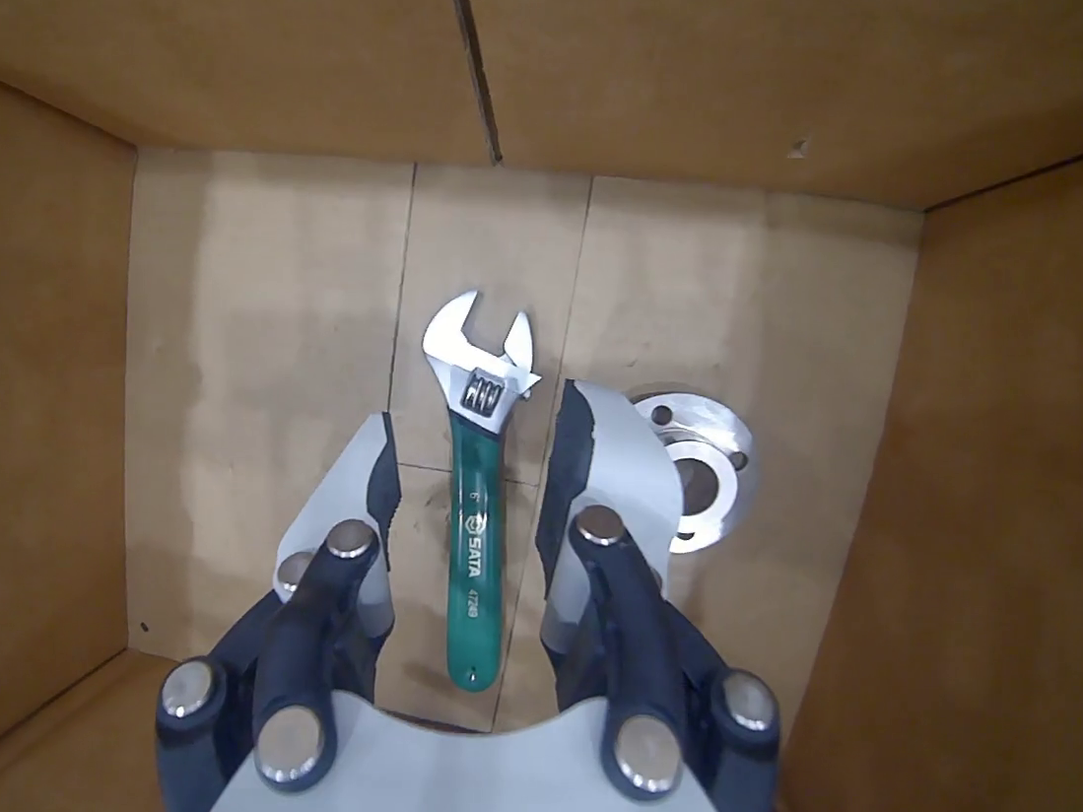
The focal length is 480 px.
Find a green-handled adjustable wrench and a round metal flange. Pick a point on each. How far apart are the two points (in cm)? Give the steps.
Green-handled adjustable wrench: at (482, 385), depth ≈ 16.5 cm
Round metal flange: at (710, 446), depth ≈ 14.1 cm
Gap across the image ≈ 7.2 cm
Depth gap = 16.5 − 14.1 = 2.4 cm
Distance = √(gap across the image² + depth gap²) = √(7.2² + 2.4²) = 7.6 cm
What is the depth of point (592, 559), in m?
0.083
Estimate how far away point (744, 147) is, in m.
0.121
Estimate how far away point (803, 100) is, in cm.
9.5
